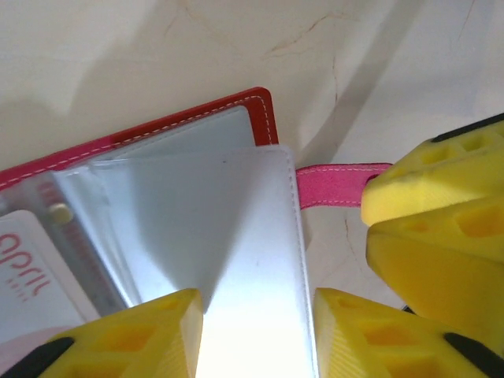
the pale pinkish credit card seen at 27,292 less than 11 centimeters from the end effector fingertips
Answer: yep
